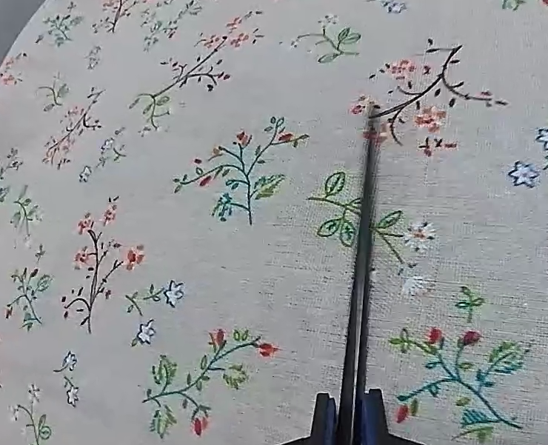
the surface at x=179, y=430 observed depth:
14cm
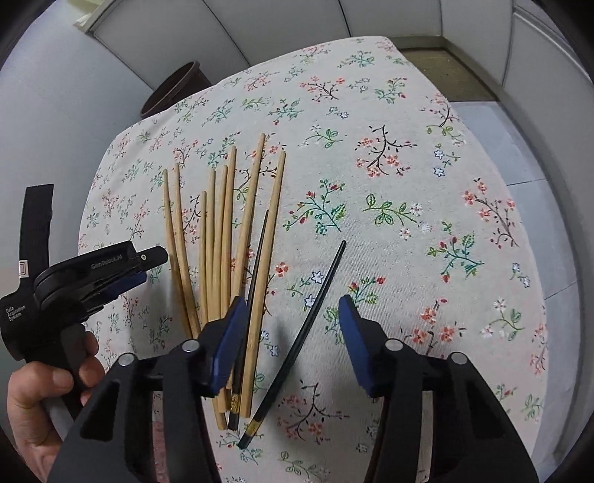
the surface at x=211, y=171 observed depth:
23cm
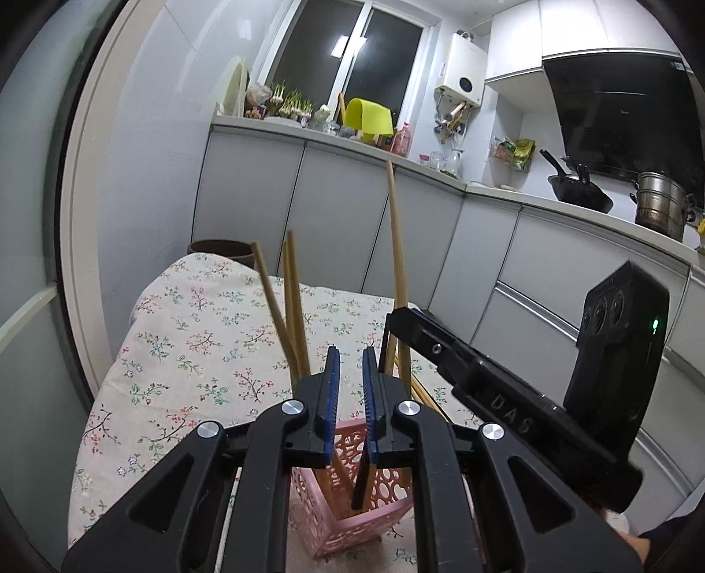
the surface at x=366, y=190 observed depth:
110cm
